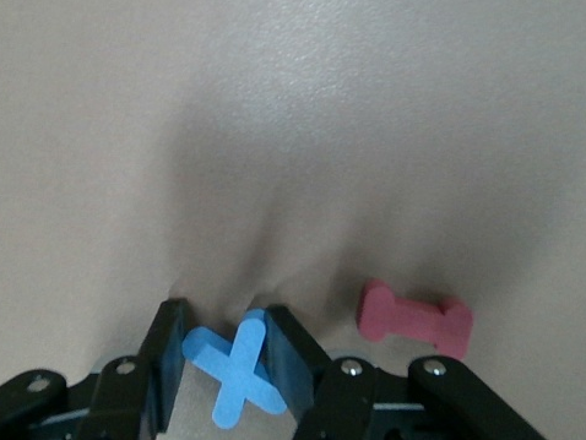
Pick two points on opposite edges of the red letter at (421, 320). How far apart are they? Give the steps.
True size: about 3.4 cm
Edge pixels: (358, 306), (470, 331)
Apparent size = sqrt((470 - 358)^2 + (331 - 306)^2) = 115 px
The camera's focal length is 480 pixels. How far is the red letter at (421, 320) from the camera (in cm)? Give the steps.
Distance from the camera = focal length * true size / apparent size = 480 * 3.4 / 115 = 14.2 cm
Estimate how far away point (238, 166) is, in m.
0.151
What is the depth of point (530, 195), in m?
0.143
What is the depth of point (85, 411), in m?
0.104
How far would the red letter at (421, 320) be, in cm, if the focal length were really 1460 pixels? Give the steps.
Distance from the camera = focal length * true size / apparent size = 1460 * 3.4 / 115 = 43.2 cm
